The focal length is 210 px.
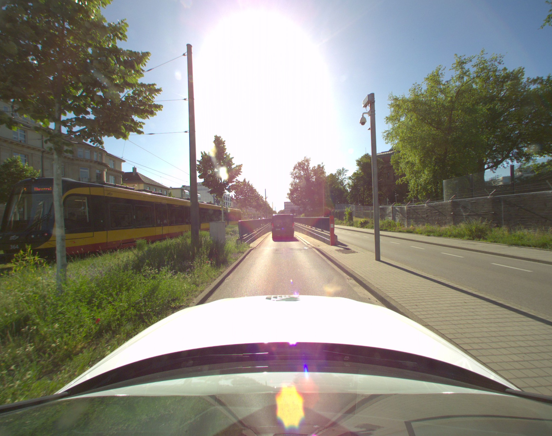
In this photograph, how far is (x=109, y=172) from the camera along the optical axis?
45154 mm

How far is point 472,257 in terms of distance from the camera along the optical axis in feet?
24.4

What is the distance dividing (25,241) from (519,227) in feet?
62.4

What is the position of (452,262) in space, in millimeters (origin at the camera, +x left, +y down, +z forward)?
(-5580, 1460, 6678)

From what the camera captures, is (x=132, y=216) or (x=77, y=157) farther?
(x=132, y=216)

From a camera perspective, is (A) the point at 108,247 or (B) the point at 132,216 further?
(B) the point at 132,216

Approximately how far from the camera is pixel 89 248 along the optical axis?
28.6 feet

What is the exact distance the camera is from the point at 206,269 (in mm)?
5544

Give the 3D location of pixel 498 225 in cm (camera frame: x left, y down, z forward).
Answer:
(-1131, 45, 1071)

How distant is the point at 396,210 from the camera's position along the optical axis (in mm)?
20384

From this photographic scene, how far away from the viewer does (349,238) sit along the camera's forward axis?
47.0 ft

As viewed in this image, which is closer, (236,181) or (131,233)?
(131,233)

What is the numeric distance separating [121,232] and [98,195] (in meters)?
2.06

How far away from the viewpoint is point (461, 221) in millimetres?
12878

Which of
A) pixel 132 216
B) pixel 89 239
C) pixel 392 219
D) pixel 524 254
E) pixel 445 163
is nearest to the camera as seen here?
pixel 524 254

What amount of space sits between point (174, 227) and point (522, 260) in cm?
1813

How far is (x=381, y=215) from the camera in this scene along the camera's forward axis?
2323cm

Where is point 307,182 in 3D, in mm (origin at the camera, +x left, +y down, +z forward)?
(-9334, -11313, 68801)

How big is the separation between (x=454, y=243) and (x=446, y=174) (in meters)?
23.6

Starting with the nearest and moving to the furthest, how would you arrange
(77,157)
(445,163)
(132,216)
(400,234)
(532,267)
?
(77,157) < (532,267) < (132,216) < (400,234) < (445,163)

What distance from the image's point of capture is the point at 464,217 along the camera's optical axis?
12.8 meters

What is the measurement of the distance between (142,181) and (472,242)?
2597 inches

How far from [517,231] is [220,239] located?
1341 cm
